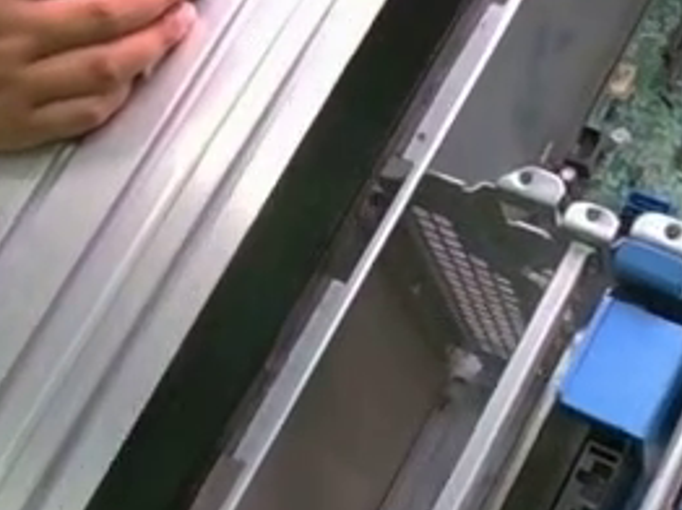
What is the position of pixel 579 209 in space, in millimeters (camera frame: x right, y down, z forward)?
(53, -10, 230)

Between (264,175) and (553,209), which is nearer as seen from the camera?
(553,209)

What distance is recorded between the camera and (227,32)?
49.3cm

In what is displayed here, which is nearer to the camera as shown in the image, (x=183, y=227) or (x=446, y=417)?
(x=446, y=417)

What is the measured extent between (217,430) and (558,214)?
0.292 ft

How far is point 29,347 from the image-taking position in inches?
17.76

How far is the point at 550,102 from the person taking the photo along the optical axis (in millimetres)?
365

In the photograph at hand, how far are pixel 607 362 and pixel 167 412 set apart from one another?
0.094 meters

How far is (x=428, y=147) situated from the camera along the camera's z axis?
238 millimetres

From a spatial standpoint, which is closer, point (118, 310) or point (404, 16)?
point (404, 16)

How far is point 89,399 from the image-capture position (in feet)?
1.421

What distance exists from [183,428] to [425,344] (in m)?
0.144

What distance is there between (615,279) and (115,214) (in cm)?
28.3

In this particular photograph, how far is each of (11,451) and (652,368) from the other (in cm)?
30.3

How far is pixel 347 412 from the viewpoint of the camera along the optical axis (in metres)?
0.309

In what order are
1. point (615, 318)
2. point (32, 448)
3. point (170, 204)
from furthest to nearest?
point (170, 204) > point (32, 448) > point (615, 318)

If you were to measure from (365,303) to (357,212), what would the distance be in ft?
0.217

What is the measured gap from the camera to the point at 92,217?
470 mm

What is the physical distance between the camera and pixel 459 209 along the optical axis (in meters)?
0.258

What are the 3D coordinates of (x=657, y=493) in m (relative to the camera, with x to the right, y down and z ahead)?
(0.067, 0.050, 0.209)

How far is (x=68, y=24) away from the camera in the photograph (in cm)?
45.7

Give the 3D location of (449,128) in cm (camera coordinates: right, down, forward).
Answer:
(2.5, -2.9, 24.0)

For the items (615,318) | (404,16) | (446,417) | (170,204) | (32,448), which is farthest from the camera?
(170,204)
